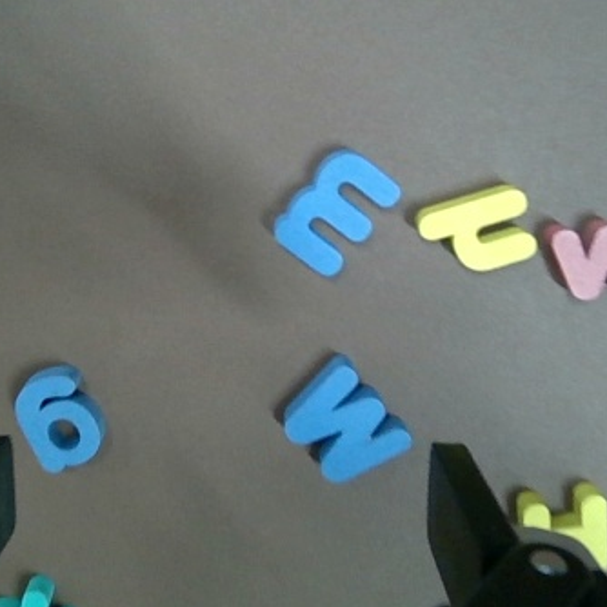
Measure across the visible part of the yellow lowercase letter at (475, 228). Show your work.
Physical span ≈ 2.6 cm
Edges: (466, 195), (488, 272)
Span in pixels = √((488 - 466)² + (272 - 195)²) = 80 px
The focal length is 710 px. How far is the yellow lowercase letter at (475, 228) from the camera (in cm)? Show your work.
Distance from the camera = focal length · physical span / span in pixels = 710 · 2.6 / 80 = 23.1 cm
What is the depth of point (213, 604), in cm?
25.5
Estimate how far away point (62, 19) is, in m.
0.206
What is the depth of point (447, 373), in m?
0.236
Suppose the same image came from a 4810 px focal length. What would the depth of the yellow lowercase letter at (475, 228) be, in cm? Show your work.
Distance from the camera = focal length · physical span / span in pixels = 4810 · 2.6 / 80 = 156.3 cm
